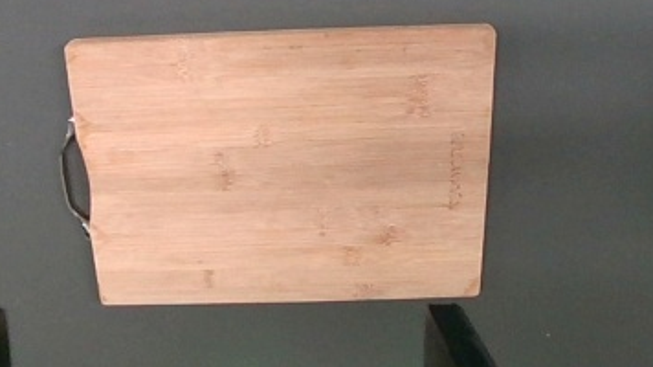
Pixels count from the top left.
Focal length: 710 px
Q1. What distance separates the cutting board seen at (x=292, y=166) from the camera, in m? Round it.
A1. 0.58 meters

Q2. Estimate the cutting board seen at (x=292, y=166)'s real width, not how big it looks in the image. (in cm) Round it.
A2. 32 centimeters

